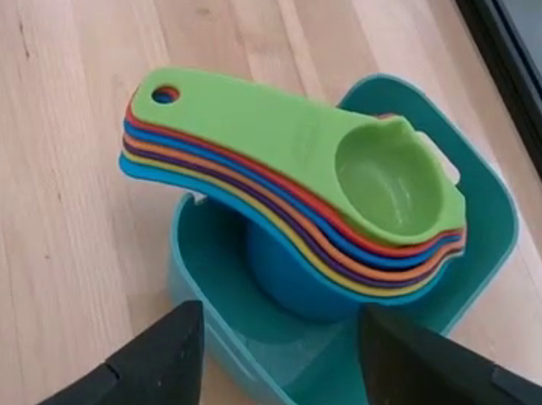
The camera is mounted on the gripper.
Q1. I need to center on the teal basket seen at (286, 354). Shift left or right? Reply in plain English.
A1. Hmm, right.

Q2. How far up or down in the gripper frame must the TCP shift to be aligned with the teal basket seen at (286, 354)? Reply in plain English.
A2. 7.0 centimeters down.

